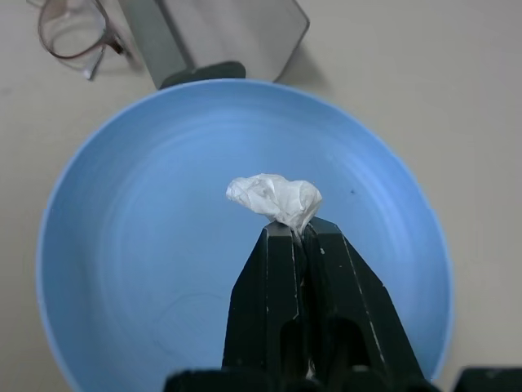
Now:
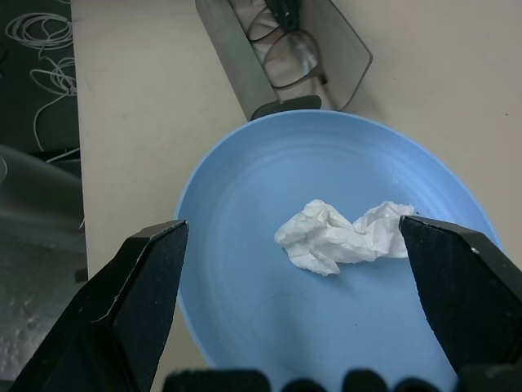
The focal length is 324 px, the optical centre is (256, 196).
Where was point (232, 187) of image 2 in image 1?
[138, 170]
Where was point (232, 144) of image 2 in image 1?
[133, 119]
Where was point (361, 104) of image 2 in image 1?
[293, 71]
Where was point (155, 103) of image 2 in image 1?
[46, 76]
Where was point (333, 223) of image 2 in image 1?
moved
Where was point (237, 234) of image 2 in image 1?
[144, 226]
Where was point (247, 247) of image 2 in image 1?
[156, 241]
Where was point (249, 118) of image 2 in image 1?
[160, 90]
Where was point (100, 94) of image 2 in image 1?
out of view
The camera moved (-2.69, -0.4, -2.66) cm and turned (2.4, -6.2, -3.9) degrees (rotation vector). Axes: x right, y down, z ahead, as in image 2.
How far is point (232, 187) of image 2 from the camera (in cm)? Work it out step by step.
In image 1: (138, 170)
Lens distortion: small
Without the rotation = (138, 170) rotated by (-2.4, 6.2, 3.9) degrees = (178, 178)
Parallax in x = 178 - 232 = -54 px
Pixels from centre = 178 - 256 = -78 px
Depth = (focal length × move right - pixels from centre × move ahead) / parallax = (324 × (-2.69) - (-78) × (-2.66)) / (-54) = (-871.56 - 207.48) / (-54) = -1079.04 / (-54) = 20.0 cm
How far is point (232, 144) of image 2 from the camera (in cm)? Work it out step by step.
In image 1: (133, 119)
Lens distortion: small
Without the rotation = (133, 119) rotated by (-2.4, 6.2, 3.9) degrees = (177, 129)
Parallax in x = 177 - 232 = -55 px
Pixels from centre = 177 - 256 = -79 px
Depth = (focal length × move right - pixels from centre × move ahead) / parallax = (324 × (-2.69) - (-79) × (-2.66)) / (-55) = (-871.56 - 210.14) / (-55) = -1081.7 / (-55) = 19.7 cm
